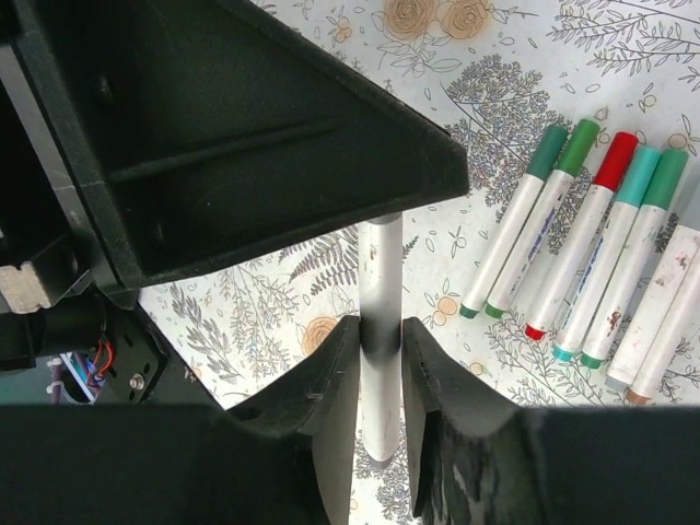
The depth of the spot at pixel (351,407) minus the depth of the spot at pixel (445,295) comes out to -18 cm.
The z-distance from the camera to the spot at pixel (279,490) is 5 cm.
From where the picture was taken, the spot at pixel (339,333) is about 12 cm away.
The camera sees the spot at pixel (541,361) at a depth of 27 cm.
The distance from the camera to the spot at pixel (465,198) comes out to 29 cm.
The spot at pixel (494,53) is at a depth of 28 cm.
